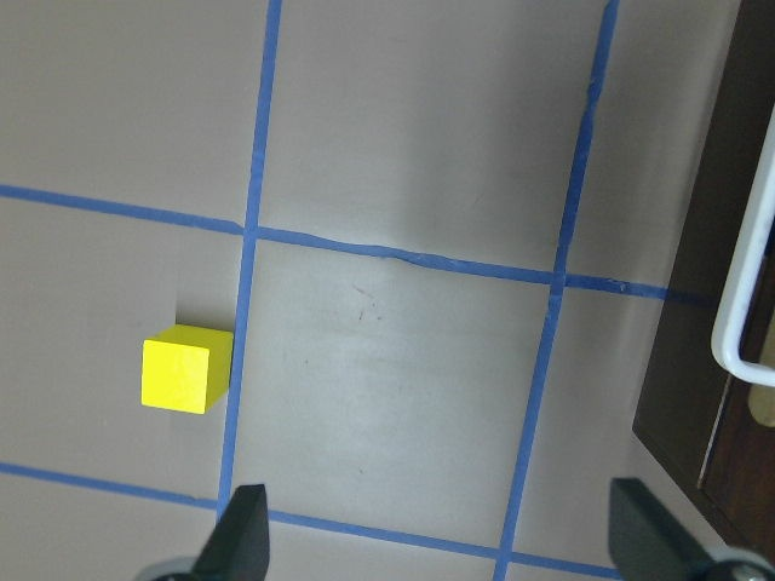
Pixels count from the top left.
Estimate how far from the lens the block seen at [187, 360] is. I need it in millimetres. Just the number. 409
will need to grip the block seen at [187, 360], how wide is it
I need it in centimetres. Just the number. 6.7
